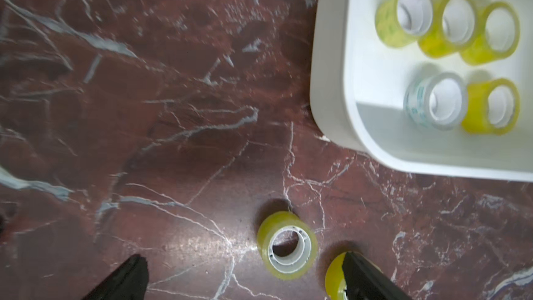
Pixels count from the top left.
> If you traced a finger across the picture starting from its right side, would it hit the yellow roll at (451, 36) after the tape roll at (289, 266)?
no
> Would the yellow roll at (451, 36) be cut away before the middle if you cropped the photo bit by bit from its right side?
yes
